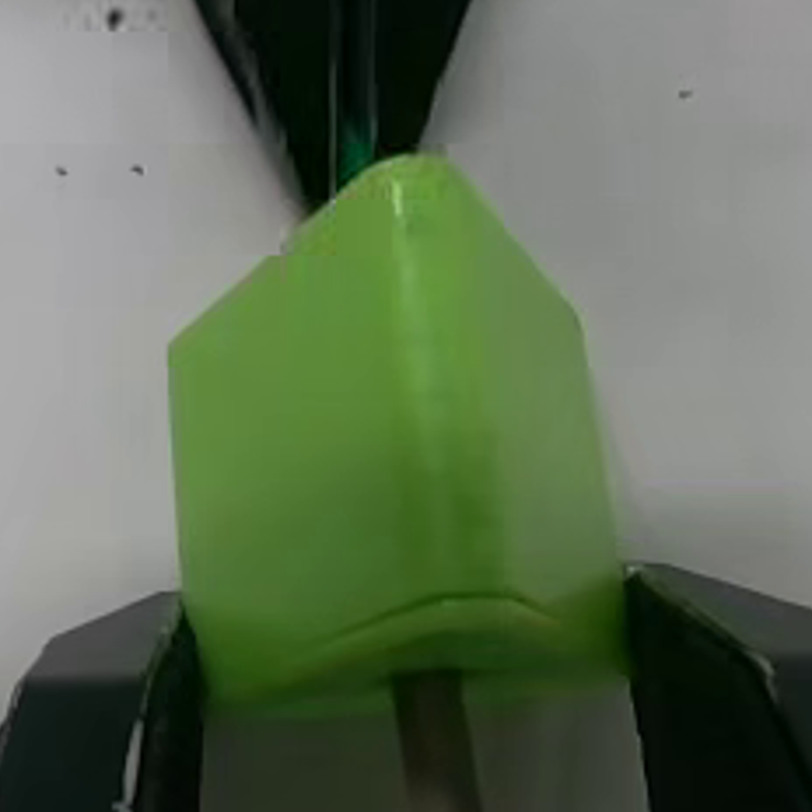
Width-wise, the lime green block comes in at 3.0 centimetres.
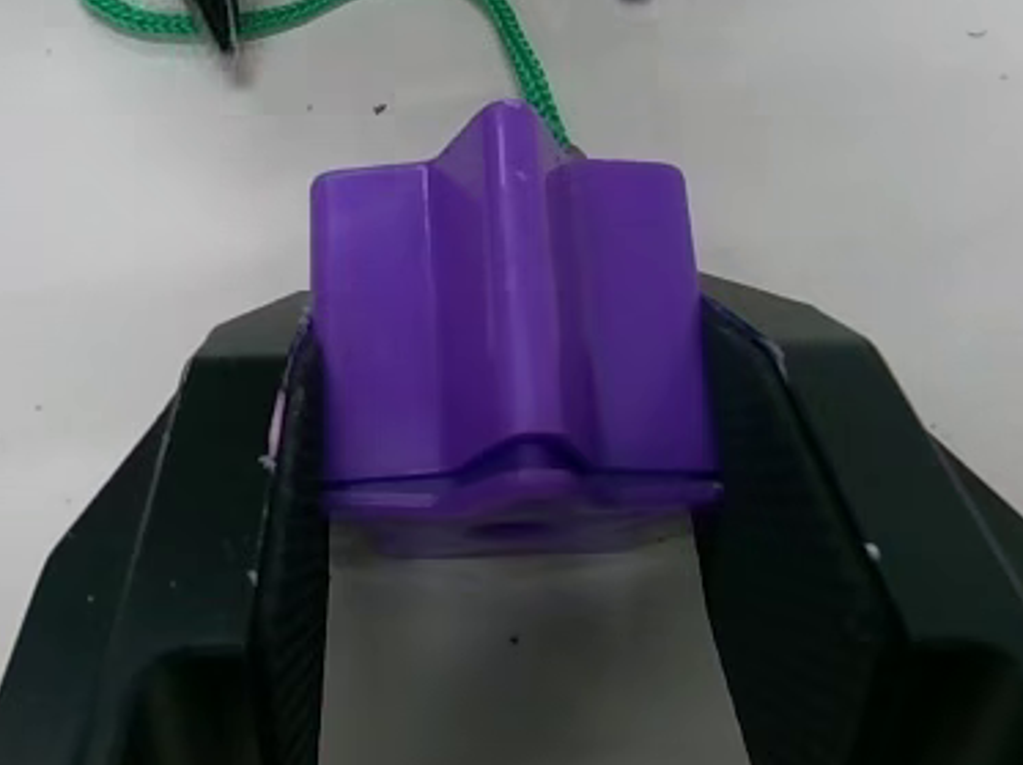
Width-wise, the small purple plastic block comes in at 3.0 centimetres.
